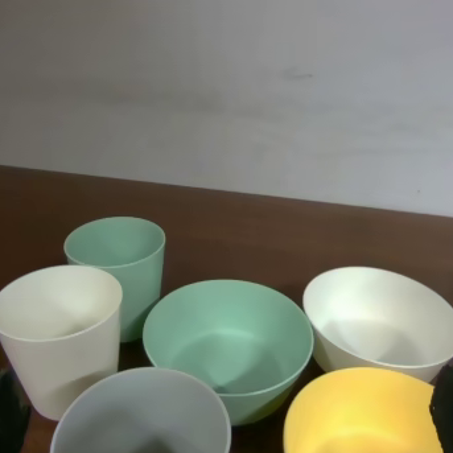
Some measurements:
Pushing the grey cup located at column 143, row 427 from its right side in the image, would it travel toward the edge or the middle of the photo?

The edge.

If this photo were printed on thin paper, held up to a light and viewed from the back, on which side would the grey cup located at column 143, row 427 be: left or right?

Right.

